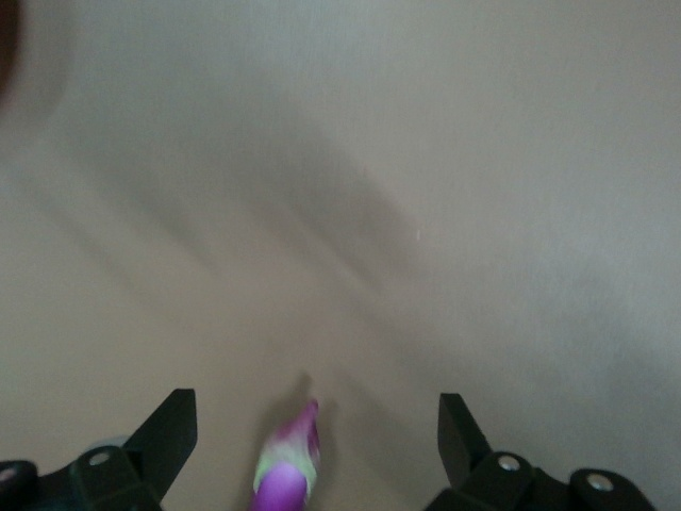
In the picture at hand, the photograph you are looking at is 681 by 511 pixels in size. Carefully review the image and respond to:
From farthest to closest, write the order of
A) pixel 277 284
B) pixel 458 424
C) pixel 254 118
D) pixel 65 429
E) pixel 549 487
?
pixel 65 429
pixel 277 284
pixel 254 118
pixel 458 424
pixel 549 487

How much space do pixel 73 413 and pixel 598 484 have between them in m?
0.347

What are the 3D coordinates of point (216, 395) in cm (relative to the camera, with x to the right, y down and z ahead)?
(-8.8, 9.3, 28.4)

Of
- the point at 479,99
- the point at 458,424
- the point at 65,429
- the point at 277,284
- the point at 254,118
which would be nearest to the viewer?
the point at 458,424

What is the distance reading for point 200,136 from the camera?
24.2cm

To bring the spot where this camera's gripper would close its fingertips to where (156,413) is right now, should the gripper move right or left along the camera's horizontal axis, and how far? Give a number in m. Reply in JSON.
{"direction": "left", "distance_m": 0.048}

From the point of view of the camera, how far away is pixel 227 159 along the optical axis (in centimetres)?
24.3

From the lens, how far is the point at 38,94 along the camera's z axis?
25.5cm

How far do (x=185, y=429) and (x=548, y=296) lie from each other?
0.634 ft

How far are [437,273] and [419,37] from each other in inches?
4.92

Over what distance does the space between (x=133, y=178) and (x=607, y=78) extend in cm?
26.9

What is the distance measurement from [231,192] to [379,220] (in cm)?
9.0

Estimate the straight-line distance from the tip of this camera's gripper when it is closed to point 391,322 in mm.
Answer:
96

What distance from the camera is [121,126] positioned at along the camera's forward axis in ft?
0.819

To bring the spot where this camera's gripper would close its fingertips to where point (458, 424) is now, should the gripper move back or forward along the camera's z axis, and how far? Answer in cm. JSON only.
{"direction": "back", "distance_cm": 3.8}

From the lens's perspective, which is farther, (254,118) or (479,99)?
(254,118)

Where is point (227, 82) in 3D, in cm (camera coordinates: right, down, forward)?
(-6.6, -10.0, 23.2)

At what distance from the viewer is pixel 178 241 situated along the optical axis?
261mm

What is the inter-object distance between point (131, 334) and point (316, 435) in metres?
0.145

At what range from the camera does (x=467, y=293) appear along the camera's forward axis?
0.774ft

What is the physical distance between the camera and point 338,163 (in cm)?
23.2

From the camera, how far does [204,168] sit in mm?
246

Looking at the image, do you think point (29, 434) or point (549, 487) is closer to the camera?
point (549, 487)

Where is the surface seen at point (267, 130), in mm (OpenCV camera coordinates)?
(-43, -74, 234)

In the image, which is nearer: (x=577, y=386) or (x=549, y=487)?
(x=549, y=487)

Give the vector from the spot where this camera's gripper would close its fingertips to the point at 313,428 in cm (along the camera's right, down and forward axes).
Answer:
(-0.9, 4.5, 9.8)

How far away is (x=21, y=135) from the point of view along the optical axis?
0.864 feet
